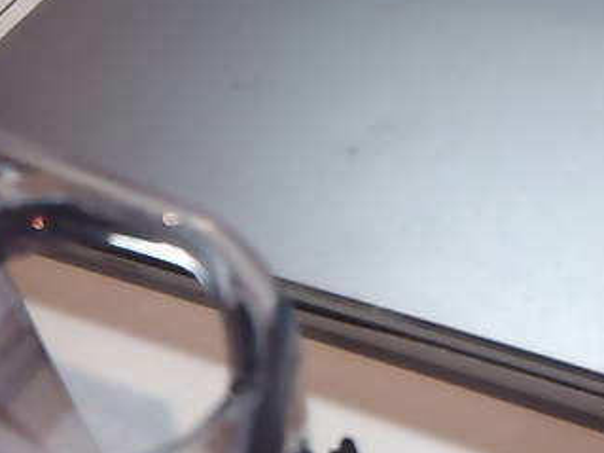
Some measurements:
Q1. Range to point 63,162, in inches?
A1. 7.7 in

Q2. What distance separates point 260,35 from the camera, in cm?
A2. 21.1 cm

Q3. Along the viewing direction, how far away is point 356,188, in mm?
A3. 174 mm

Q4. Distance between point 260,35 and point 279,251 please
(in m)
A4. 0.067 m

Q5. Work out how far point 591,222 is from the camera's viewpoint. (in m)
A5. 0.159 m

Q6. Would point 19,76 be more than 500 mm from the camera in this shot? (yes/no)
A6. no

